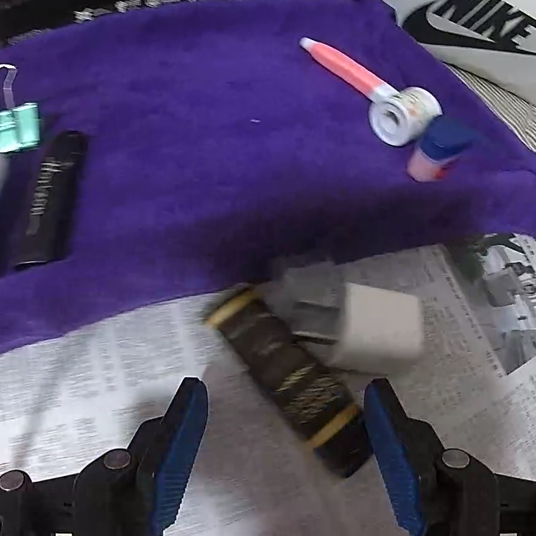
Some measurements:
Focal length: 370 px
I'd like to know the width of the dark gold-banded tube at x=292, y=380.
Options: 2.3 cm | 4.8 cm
2.3 cm
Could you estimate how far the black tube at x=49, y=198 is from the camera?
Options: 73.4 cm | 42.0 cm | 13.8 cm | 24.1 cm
13.8 cm
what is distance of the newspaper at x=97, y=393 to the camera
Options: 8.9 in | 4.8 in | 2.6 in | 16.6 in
4.8 in
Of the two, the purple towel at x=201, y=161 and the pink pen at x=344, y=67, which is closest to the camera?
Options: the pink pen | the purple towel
the purple towel
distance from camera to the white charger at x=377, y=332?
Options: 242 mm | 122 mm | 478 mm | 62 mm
122 mm
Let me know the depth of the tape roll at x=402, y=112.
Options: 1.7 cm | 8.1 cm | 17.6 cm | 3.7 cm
17.6 cm
